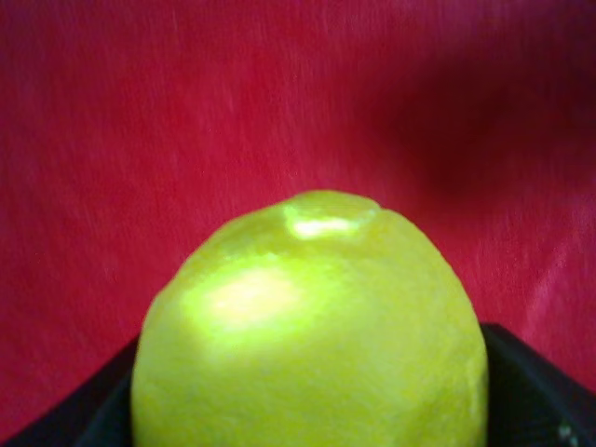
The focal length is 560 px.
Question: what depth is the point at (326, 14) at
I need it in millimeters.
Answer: About 239 mm.

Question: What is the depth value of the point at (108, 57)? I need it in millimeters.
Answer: About 249 mm.

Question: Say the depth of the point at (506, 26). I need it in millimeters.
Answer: About 235 mm.

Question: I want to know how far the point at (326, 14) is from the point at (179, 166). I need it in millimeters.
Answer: About 92 mm.

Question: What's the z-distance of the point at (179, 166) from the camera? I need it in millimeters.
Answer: About 256 mm.

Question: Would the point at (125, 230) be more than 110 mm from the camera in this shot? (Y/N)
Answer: Y.

